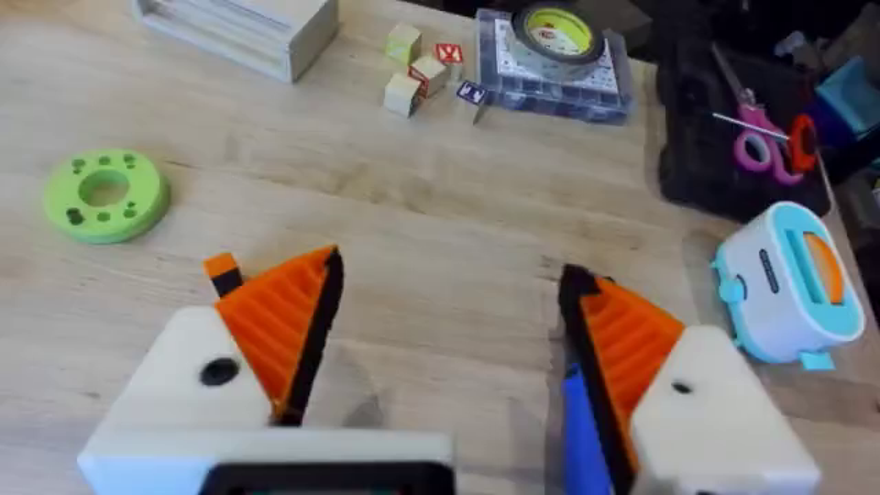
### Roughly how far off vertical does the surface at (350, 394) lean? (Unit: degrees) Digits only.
90

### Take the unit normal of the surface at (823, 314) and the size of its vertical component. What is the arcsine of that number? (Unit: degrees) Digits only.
89

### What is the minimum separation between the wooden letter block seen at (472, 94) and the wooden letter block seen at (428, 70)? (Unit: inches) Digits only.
0.9

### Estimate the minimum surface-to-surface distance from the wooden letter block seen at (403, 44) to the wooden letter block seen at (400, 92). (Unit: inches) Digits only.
2.0

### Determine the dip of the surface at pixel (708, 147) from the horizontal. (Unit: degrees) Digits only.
9

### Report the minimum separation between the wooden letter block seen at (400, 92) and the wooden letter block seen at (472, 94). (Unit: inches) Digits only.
1.7

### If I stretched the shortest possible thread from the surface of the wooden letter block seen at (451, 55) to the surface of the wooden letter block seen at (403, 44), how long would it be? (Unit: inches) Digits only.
0.7

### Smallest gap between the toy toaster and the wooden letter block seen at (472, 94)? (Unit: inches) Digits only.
11.0

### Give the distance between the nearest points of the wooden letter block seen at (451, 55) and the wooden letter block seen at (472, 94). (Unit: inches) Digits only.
1.1

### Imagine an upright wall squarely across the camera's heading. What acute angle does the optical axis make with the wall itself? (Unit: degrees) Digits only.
30

